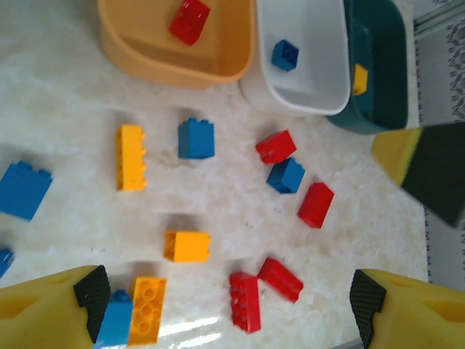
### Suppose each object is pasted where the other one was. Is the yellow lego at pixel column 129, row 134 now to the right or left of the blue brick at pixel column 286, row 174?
right

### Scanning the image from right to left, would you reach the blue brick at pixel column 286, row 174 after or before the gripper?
before

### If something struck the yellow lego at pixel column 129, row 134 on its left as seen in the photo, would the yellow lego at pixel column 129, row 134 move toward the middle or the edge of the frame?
the middle

